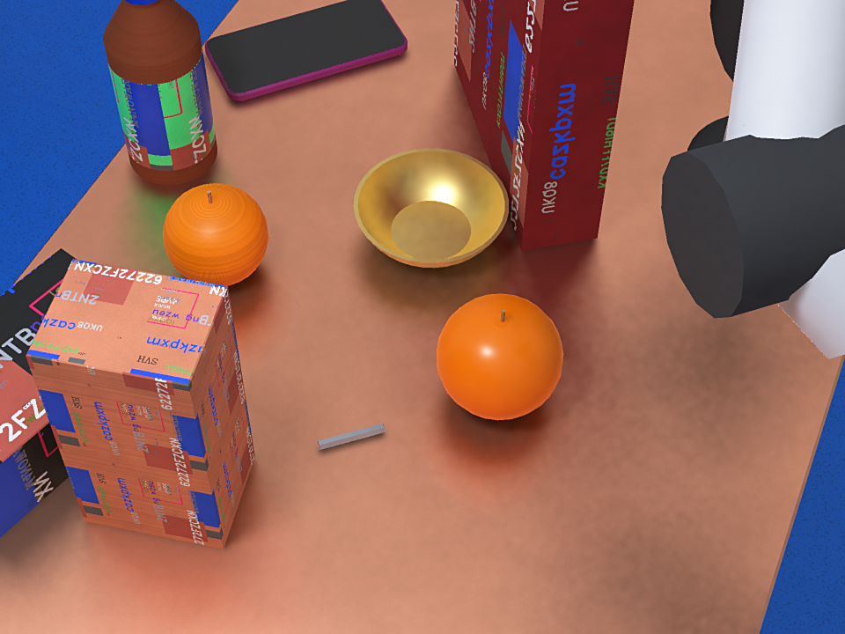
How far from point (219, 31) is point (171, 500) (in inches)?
18.49

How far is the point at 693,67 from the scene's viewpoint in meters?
1.13

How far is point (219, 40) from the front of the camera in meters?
1.13

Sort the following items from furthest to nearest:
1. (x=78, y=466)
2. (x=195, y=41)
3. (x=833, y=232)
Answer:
(x=195, y=41), (x=78, y=466), (x=833, y=232)

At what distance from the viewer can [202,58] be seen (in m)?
0.99

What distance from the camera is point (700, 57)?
3.723 ft

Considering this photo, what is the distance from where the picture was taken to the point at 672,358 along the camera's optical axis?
3.117 feet

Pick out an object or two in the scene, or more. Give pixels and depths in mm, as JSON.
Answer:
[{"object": "box", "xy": [146, 401], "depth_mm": 745}]

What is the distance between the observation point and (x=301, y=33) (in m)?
1.14

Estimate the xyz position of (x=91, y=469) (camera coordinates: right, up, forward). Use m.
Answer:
(-0.190, -0.088, 0.817)

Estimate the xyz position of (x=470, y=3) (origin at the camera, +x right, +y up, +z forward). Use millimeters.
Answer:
(35, 227, 1030)

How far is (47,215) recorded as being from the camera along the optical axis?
1995 mm

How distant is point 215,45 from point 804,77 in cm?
56.2

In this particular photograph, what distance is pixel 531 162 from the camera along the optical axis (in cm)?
93.7

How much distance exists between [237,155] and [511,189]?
0.700 feet

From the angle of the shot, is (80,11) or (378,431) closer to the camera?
(378,431)

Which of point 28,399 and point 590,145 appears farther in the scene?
point 590,145

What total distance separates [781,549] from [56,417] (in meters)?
0.43
